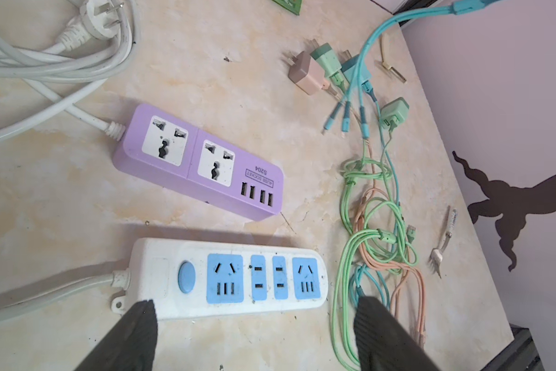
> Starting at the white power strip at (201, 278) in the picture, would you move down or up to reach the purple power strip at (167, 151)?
Up.
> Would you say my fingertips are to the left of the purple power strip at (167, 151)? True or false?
False.
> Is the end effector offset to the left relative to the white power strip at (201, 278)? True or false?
False.
